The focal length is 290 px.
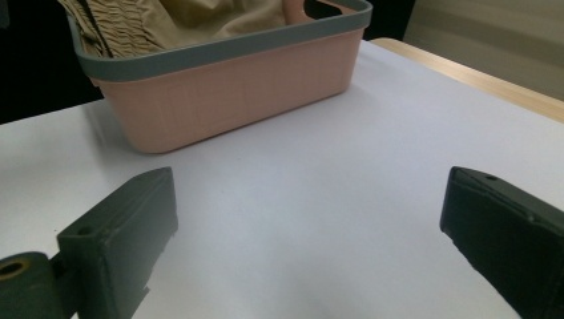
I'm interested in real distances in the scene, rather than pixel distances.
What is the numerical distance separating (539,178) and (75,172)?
0.379 meters

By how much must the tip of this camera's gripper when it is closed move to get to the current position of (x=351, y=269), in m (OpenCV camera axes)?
(0.034, 0.060, 0.063)

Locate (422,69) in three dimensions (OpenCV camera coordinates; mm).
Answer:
(185, -117, 377)

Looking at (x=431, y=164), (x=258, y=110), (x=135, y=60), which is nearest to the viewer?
(x=135, y=60)

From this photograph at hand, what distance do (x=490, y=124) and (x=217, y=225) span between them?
0.279 meters

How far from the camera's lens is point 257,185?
8.94 inches

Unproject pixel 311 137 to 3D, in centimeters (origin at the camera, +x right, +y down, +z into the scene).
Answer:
(2.9, -2.0, 27.3)

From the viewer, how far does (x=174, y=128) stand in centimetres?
23.7

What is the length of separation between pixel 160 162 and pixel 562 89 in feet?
4.736

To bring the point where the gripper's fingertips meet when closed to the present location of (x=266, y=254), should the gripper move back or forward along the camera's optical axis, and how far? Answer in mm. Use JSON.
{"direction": "forward", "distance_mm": 70}

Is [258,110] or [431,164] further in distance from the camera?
[258,110]

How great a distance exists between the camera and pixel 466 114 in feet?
0.982

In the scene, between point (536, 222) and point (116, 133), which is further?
point (116, 133)

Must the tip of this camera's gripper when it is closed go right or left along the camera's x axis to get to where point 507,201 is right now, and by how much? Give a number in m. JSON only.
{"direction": "right", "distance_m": 0.044}

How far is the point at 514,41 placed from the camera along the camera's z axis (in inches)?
44.07

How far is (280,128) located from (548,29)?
129.4 centimetres

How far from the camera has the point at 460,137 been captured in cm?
27.2

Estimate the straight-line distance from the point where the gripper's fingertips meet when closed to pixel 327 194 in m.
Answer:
0.112

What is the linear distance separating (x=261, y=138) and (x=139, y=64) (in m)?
0.119

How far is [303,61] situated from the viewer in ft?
0.874

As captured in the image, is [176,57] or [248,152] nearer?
[176,57]

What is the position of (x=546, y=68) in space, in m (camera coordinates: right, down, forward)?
(0.996, -0.342, 1.083)

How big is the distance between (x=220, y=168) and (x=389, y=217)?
137mm

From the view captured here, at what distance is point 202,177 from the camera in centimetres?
23.2

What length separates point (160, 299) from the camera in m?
0.161

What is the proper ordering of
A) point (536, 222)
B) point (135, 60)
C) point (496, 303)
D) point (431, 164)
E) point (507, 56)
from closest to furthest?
point (536, 222) → point (496, 303) → point (135, 60) → point (431, 164) → point (507, 56)

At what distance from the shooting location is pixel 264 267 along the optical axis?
0.176 metres
